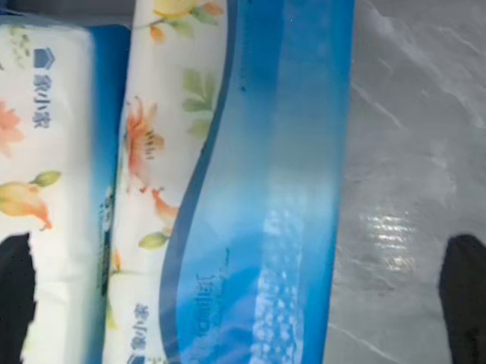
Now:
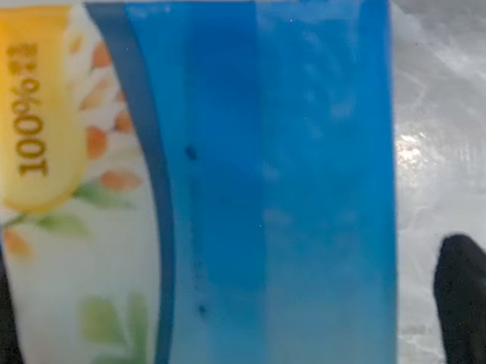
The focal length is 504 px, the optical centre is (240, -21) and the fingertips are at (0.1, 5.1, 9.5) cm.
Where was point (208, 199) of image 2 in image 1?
[254, 26]
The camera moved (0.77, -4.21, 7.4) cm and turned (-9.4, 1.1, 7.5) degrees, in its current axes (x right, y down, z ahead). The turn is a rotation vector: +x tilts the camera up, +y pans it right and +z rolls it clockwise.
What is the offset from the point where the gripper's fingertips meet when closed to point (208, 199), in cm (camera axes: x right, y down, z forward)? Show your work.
In image 1: (254, 26)
Lens distortion: small
With the camera's turn undone = (254, 26) rotated by (9.4, -1.1, -7.5) degrees = (245, -58)
Shift in y = -58 - 199 = -257 px
Pixels from centre = -58 - (-21) = -37 px
Depth = (focal length * move down - pixels from centre * move ahead) / shift = (504 * (-4.21) - (-37) * 7.4) / (-257) = (-2121.84 - (-273.8)) / (-257) = -1848.04 / (-257) = 7.2 cm
Right of the camera ≈ -0.5 cm
Down from the camera ≈ 2.9 cm
From the fingertips = (right, down, depth) - fingertips = (-0.5, 2.9, 7.2) - (0.1, 5.1, 9.5) = (-0.6, -2.2, -2.3) cm
Is that point where the fingertips would close? no
